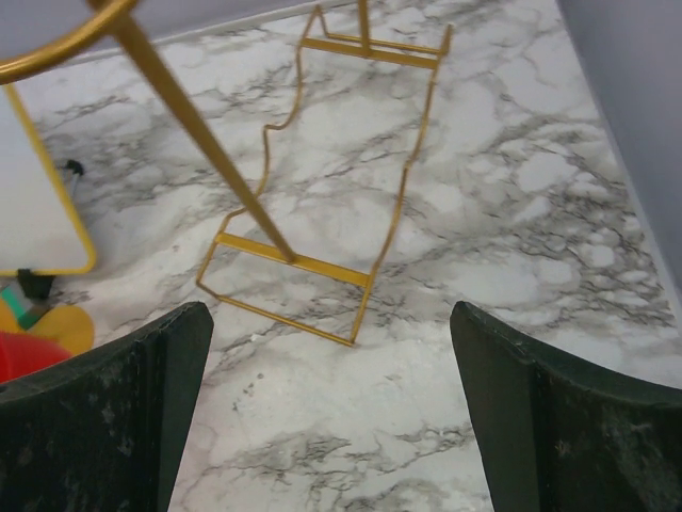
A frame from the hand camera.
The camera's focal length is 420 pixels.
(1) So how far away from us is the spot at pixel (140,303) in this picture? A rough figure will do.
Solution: 17 in.
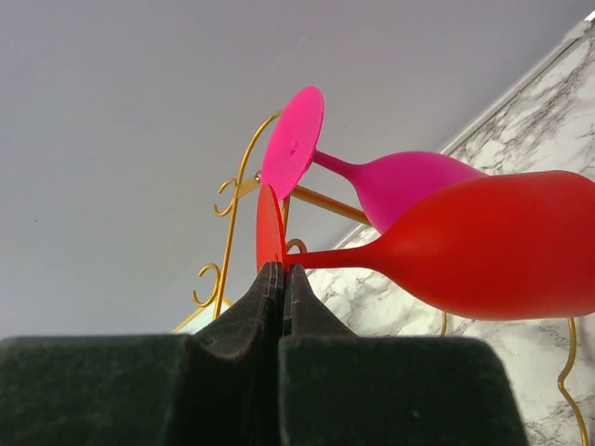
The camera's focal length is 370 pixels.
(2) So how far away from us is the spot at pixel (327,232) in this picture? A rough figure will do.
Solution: 28 in.
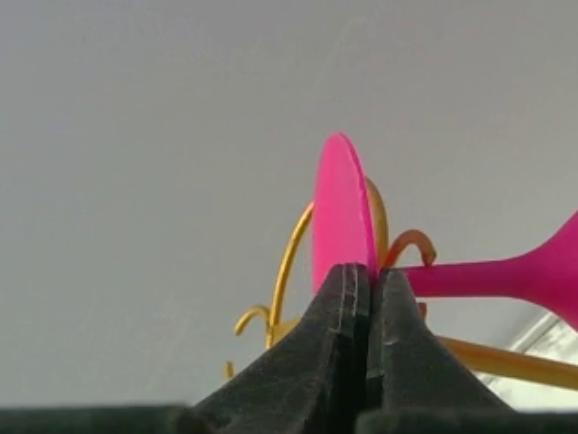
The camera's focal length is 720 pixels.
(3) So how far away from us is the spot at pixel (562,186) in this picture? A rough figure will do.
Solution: 20 in.
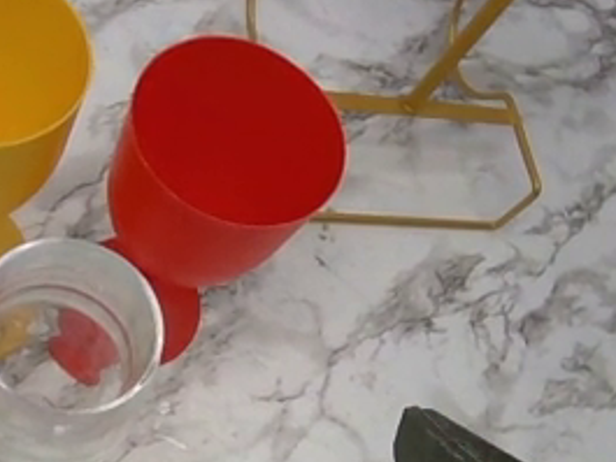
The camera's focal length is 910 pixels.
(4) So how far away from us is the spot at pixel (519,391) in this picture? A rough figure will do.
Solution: 21 in.
